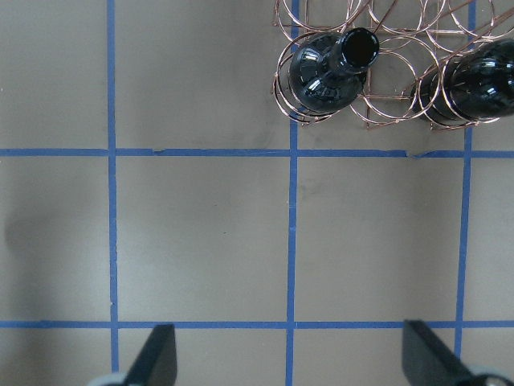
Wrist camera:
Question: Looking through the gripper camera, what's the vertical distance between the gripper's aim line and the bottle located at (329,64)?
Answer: Up: 5.8 inches

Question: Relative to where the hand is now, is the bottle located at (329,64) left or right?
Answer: Right

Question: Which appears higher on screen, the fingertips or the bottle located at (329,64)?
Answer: The bottle located at (329,64)

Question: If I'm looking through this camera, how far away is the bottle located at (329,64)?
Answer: 11.4 inches

